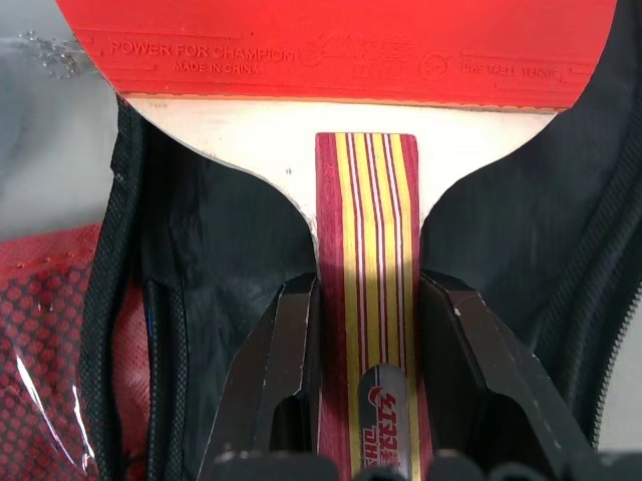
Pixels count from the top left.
point (182, 444) depth from viewpoint: 11.1 cm
point (575, 194) depth from viewpoint: 11.9 cm
point (503, 450) depth from viewpoint: 6.1 cm
